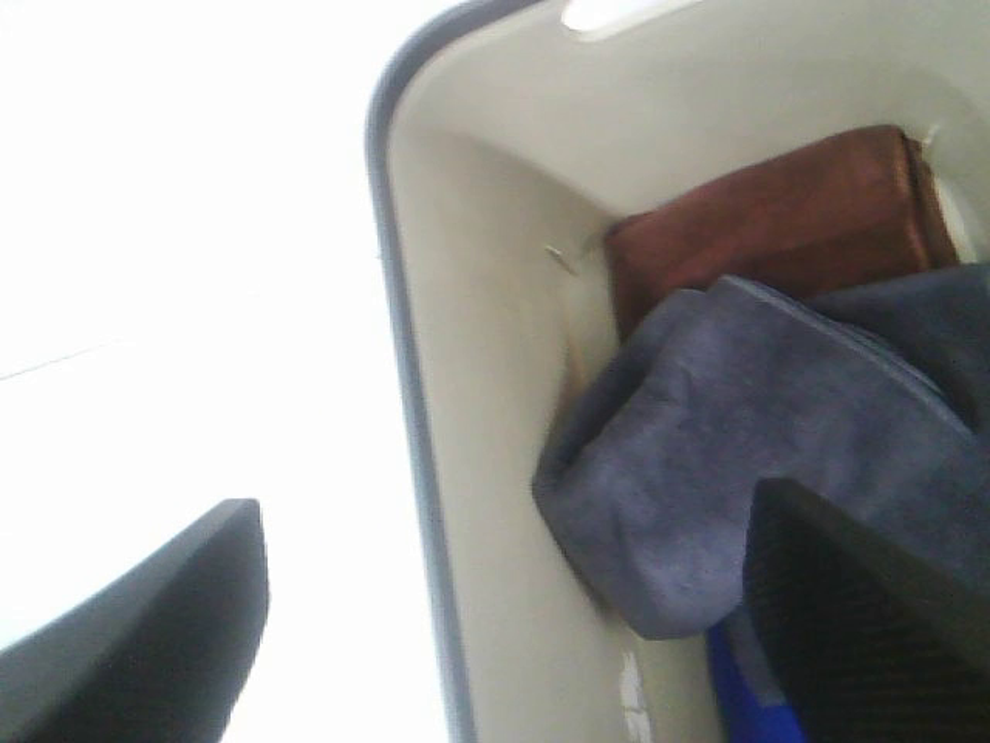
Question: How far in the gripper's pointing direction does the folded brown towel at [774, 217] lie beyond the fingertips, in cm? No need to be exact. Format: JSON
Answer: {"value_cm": 30}

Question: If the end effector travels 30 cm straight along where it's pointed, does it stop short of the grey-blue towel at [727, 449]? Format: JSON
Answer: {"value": false}

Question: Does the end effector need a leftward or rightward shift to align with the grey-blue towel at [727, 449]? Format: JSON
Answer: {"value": "right"}

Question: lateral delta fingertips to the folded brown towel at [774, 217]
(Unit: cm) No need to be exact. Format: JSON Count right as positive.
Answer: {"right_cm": 15}

